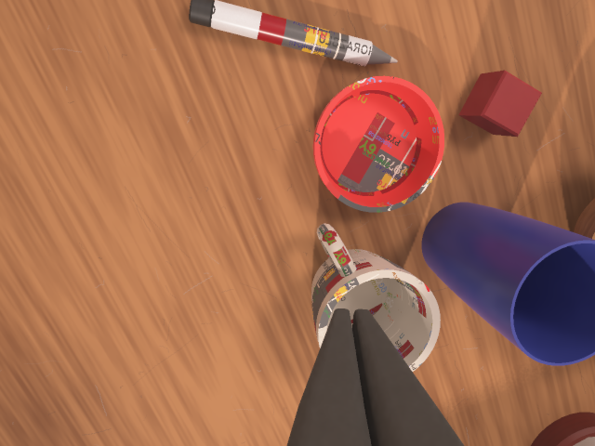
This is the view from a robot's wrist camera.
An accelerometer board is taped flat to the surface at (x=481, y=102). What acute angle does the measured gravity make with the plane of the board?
~0 degrees.
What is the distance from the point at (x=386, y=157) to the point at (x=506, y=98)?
~7.8 cm.
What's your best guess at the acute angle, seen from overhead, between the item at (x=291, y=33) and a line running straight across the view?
~12 degrees.
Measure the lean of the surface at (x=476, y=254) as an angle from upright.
~1 degree.
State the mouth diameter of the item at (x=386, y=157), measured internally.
~7.4 cm.
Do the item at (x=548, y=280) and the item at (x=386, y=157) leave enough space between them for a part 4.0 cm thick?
No.
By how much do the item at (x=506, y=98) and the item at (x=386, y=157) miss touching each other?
~2.2 cm.
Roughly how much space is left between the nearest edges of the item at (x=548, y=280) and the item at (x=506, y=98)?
~4.6 cm.
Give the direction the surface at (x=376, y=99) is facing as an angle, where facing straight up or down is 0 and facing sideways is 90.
~0 degrees.
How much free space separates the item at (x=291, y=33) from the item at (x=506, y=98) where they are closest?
~5.6 cm.
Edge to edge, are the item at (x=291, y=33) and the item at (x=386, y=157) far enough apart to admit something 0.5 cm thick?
Yes.
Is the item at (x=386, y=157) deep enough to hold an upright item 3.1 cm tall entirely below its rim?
No.
